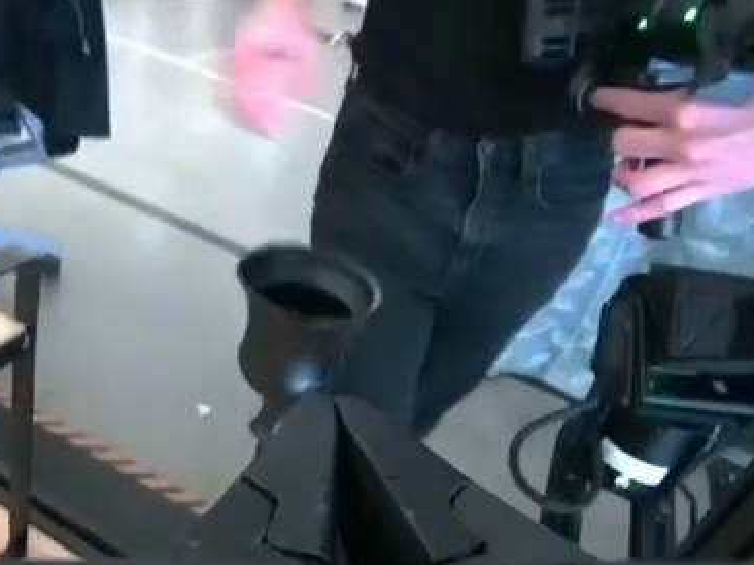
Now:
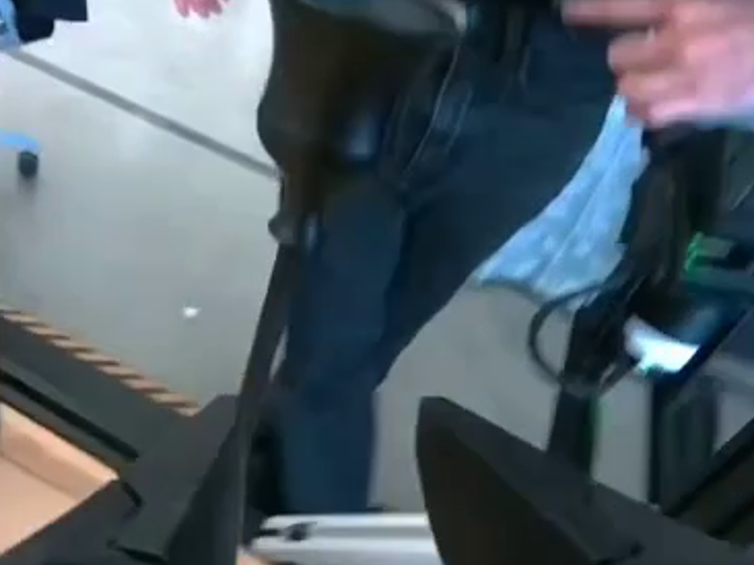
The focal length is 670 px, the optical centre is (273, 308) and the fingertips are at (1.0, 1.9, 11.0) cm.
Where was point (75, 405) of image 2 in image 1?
[94, 525]
